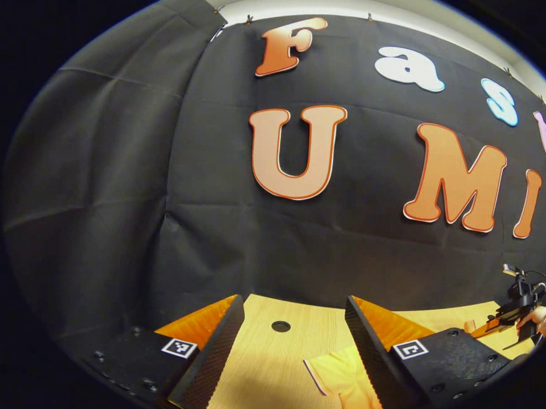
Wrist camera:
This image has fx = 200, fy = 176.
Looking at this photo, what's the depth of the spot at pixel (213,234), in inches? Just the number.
24.9
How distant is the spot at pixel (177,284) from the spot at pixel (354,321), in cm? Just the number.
68.2
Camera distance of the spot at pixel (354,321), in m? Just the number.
0.108
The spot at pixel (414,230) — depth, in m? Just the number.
0.462
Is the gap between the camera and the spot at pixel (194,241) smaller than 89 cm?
yes
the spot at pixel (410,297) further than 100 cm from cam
no
